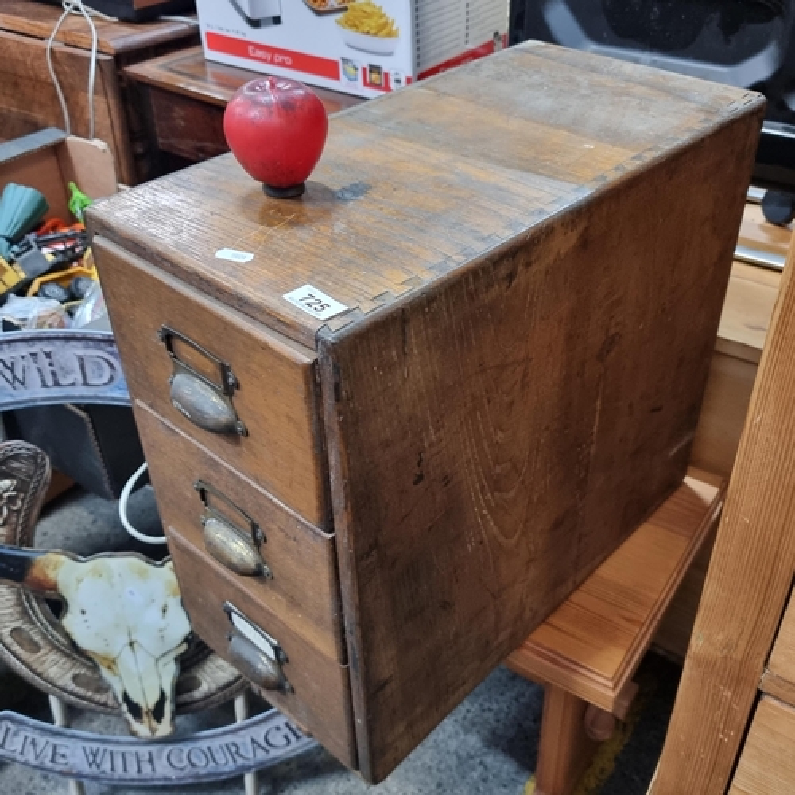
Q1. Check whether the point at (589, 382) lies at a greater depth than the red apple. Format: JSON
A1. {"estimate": true}

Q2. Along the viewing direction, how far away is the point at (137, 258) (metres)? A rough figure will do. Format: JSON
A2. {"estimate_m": 0.99}

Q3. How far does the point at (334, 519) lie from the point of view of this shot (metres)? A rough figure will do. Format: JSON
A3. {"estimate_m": 0.96}

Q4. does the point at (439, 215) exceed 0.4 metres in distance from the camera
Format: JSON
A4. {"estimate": true}

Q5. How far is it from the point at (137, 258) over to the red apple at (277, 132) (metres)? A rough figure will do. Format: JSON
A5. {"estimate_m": 0.14}

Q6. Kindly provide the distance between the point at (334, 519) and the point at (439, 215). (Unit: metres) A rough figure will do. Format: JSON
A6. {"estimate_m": 0.23}

